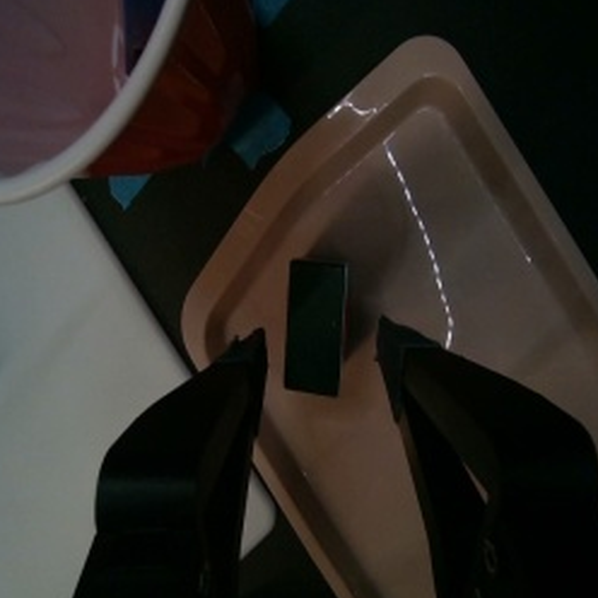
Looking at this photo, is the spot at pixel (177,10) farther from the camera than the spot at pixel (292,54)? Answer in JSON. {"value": false}
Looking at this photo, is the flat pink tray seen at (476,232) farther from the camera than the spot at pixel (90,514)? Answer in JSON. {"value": false}
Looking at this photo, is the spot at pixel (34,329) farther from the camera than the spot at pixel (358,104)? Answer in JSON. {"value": true}
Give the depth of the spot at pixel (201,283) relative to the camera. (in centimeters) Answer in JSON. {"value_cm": 16.8}
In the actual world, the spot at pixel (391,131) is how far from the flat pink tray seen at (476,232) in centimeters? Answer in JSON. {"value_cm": 4.8}
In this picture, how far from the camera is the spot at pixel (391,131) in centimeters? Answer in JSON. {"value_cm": 15.8}
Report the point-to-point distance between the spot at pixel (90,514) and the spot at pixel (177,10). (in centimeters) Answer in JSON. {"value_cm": 19.9}
